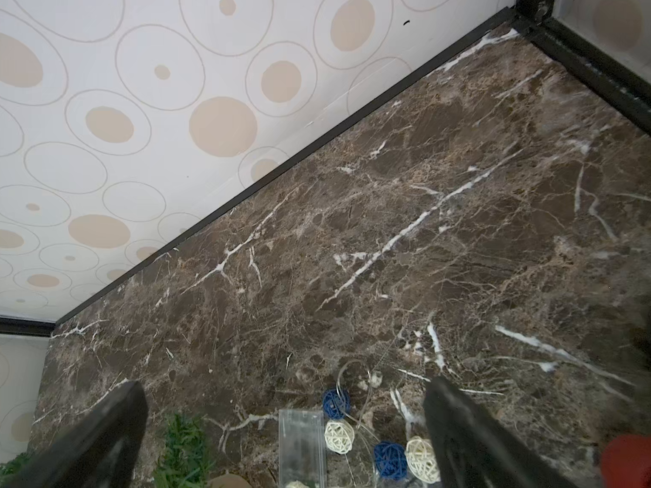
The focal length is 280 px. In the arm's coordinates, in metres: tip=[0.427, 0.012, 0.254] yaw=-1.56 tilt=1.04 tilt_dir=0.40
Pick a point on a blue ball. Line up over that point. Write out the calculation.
Blue ball: pixel (390, 455)
Where the gripper would land: (422, 389)
Gap right in the image ≈ -0.035 m
Gap up in the image ≈ -0.051 m
Image right, in the arm's axes = (cos(yaw), sin(yaw)) = (cos(-1.56), sin(-1.56)) = (0.011, -1.000)
Image up, in the arm's axes = (-sin(yaw), cos(yaw)) = (1.000, 0.011)
Move = gap right * image right + gap up * image up = -0.035 * (0.011, -1.000) + (-0.051) * (1.000, 0.011) = (-0.051, 0.034) m
Target = tip + move = (0.427, 0.012) + (-0.051, 0.034) = (0.376, 0.046) m
Distance to move = sqrt((-0.051)^2 + 0.034^2) = 0.061 m
Lined up to begin with (within 0.02 m)? 0.061 >= 0.02, so no
